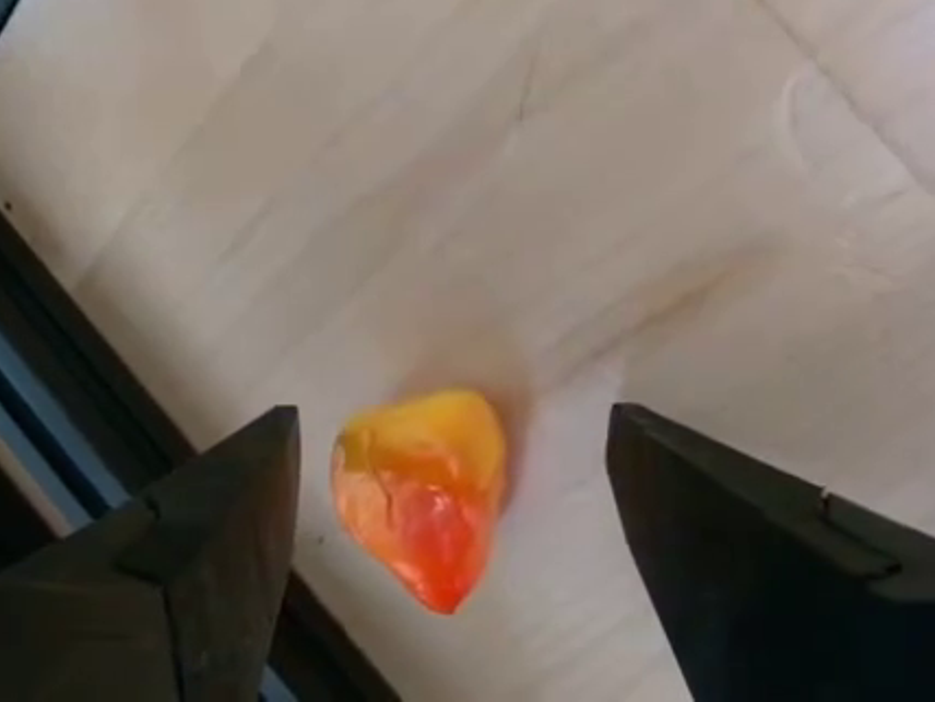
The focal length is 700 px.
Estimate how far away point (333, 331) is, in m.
0.13
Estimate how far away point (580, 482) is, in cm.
12.3
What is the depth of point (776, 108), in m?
0.10
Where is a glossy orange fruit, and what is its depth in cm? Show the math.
Pixel: (420, 449)
Endpoints: (335, 501), (499, 501)
Apparent span = 499 − 335 = 164 px
Actual span ≈ 2.7 cm
Depth = focal length × actual span ÷ apparent span = 700 × 2.7 ÷ 164 = 11.5 cm
